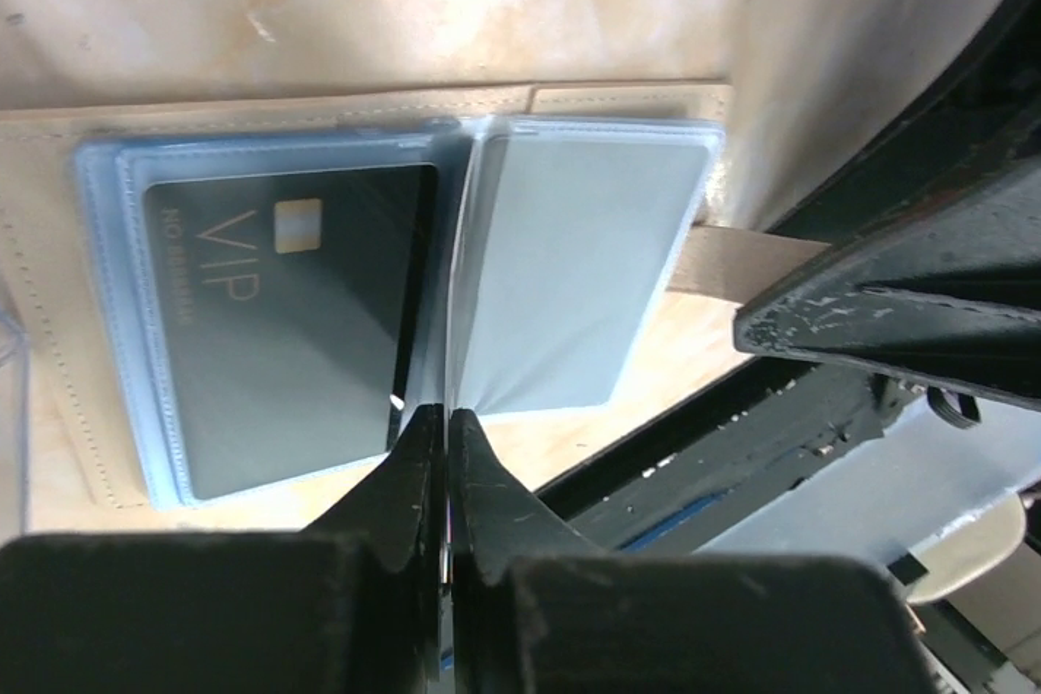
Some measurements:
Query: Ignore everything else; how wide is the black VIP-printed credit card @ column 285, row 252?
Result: 5.7 cm.
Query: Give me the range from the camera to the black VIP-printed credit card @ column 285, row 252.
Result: 13.1 cm.
